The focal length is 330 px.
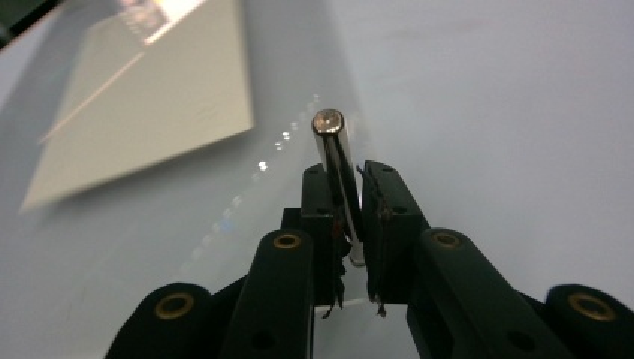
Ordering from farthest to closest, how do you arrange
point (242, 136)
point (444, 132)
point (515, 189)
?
point (242, 136), point (444, 132), point (515, 189)

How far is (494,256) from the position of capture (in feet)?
0.427

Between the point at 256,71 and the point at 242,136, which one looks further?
the point at 256,71

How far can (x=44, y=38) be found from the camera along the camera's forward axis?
1.045ft

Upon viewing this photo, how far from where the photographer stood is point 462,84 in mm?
174

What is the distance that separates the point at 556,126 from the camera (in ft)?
0.493

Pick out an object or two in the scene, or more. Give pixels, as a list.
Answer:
- shiny pin (334, 159)

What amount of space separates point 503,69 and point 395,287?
0.149 metres

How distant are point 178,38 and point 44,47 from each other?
15.8cm

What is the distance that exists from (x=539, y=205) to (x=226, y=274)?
5.56 inches

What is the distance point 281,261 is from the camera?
0.065 meters

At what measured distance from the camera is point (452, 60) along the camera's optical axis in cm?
18.4

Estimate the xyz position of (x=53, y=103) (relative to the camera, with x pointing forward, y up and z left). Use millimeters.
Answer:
(259, 61, 213)

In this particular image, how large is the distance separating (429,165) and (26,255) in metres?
0.233

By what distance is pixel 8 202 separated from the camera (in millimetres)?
215

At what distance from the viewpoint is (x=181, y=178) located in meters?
0.189

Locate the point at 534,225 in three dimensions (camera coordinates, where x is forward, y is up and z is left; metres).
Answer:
(0.132, -0.019, -0.089)

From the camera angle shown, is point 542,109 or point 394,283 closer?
point 394,283
